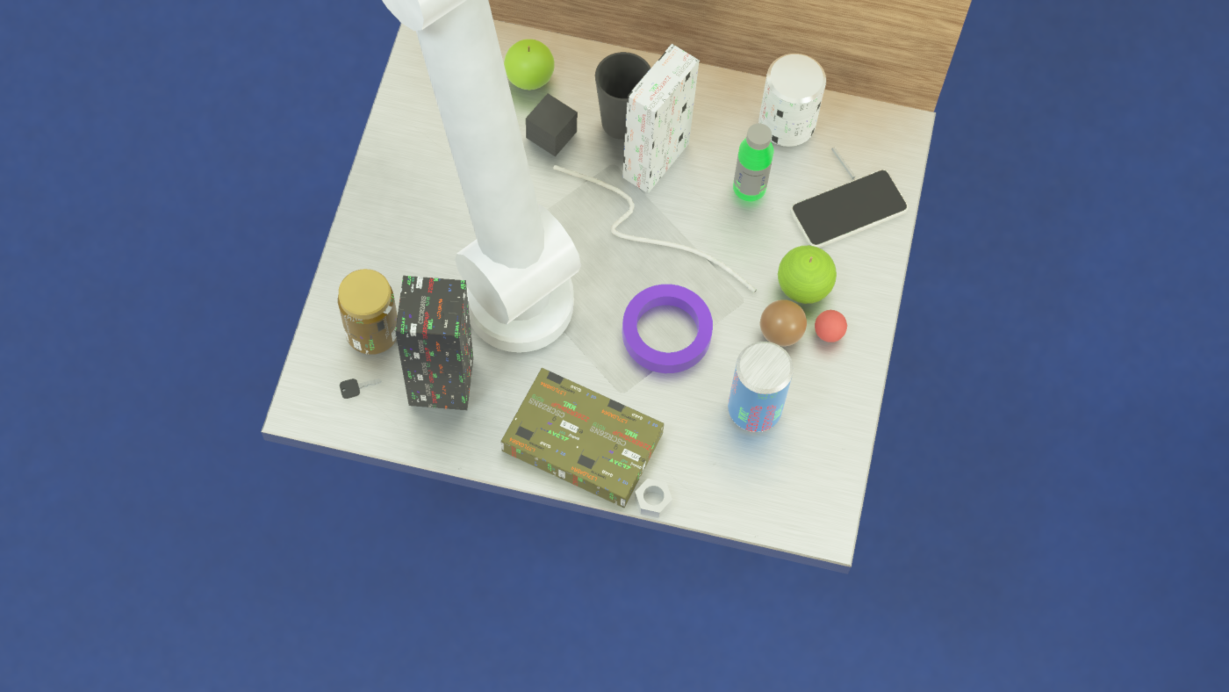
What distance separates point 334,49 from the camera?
10.745ft

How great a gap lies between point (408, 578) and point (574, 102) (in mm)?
851

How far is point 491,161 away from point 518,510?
1036 mm

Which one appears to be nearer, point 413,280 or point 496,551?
point 413,280

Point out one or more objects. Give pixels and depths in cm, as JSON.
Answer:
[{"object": "key", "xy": [355, 387], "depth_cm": 223.5}]

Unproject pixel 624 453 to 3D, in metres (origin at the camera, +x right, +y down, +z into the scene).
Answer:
(0.012, 0.126, 2.177)

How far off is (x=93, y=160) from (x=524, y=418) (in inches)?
51.63

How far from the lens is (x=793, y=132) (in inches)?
93.12

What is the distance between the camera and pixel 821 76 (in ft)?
7.603

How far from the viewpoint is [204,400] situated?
2.982 m

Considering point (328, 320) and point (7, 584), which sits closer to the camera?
point (328, 320)

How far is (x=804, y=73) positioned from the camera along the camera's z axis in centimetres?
231.9

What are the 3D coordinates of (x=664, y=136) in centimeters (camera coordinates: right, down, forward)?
(6.1, -25.7, 228.1)

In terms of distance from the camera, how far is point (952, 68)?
3.294m

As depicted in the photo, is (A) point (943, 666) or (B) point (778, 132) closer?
(B) point (778, 132)

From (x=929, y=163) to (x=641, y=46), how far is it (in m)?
0.764

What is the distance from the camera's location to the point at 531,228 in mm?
2104

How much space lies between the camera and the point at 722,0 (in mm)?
2506
